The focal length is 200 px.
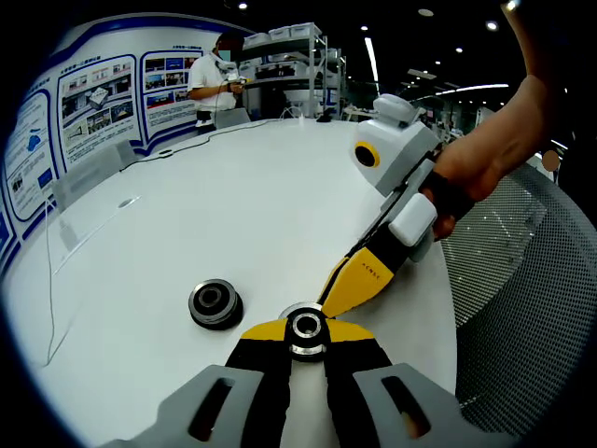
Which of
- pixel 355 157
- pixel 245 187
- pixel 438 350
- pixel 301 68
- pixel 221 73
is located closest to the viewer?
pixel 438 350

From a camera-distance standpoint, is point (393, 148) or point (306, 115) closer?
point (393, 148)

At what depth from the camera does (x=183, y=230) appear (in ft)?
0.780

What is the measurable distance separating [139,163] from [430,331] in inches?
42.79

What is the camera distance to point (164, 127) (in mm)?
1663

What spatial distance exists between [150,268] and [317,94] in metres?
3.118

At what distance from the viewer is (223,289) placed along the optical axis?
5.62 inches

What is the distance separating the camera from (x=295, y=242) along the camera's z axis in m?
0.219

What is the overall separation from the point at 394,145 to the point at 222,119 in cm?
152.8

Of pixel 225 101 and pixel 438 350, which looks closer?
pixel 438 350

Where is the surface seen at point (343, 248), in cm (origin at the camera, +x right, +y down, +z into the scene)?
(4.4, 2.1, 21.0)

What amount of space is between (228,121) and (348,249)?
152.6 centimetres

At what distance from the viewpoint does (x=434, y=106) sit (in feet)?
14.325

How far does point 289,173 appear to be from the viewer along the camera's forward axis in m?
0.389

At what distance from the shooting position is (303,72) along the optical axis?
1.920 metres

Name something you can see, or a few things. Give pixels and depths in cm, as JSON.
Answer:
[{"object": "small metal wheel", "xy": [307, 330], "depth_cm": 12.3}, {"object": "person", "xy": [215, 78], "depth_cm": 105.1}]

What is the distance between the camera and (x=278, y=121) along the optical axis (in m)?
1.270

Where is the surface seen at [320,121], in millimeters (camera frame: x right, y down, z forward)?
(117, -739, 1218)
